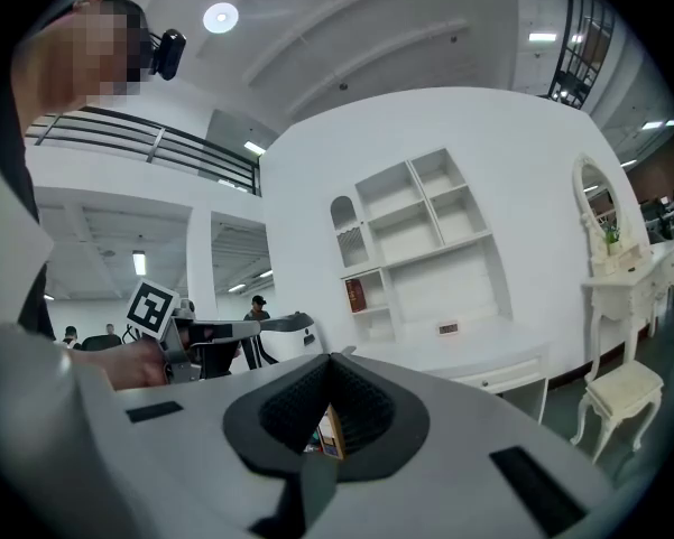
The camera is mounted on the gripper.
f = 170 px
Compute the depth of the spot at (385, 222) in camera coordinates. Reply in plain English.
It's about 3.9 ft away.
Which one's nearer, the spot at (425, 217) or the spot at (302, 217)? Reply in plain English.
The spot at (425, 217) is closer to the camera.
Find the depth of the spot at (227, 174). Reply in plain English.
It's about 7.2 ft away.
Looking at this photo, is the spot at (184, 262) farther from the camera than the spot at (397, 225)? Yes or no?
Yes.
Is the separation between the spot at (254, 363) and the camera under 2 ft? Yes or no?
No.
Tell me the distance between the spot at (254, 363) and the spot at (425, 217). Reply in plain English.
My estimate is 5.7 ft.
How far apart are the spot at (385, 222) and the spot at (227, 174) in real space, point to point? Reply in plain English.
That's roughly 8.6 ft.
